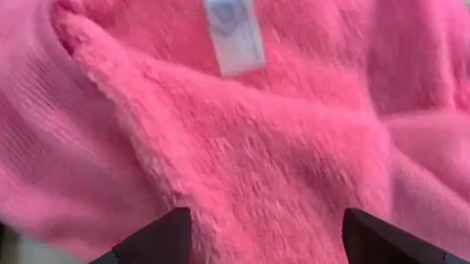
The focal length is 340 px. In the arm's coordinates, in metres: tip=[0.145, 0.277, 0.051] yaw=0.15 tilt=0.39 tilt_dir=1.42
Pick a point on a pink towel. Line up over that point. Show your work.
Pink towel: at (88, 127)
Where the gripper would land: (265, 220)
Offset right in the image ~ -0.061 m
Offset up in the image ~ 0.033 m
Image right, in the arm's axes = (cos(yaw), sin(yaw)) = (cos(0.15), sin(0.15)) = (0.989, 0.149)
Image up, in the arm's axes = (-sin(yaw), cos(yaw)) = (-0.149, 0.989)
Move = offset right * image right + offset up * image up = -0.061 * (0.989, 0.149) + 0.033 * (-0.149, 0.989) = (-0.065, 0.024) m
New position = tip + move = (0.145, 0.277) + (-0.065, 0.024) = (0.080, 0.301) m
Distance to move = sqrt((-0.065)**2 + 0.024**2) = 0.069 m
Already lined up (within 0.02 m)? 0.069 >= 0.02, so no
